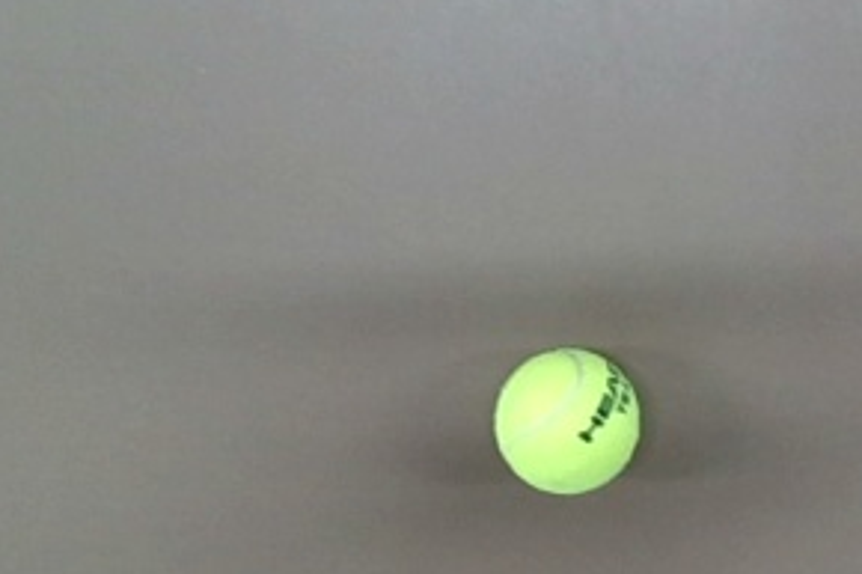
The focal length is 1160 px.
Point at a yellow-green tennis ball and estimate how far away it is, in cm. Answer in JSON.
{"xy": [566, 420], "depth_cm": 47.9}
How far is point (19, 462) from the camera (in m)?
0.578
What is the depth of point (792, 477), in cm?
57.0
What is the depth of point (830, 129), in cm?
53.6
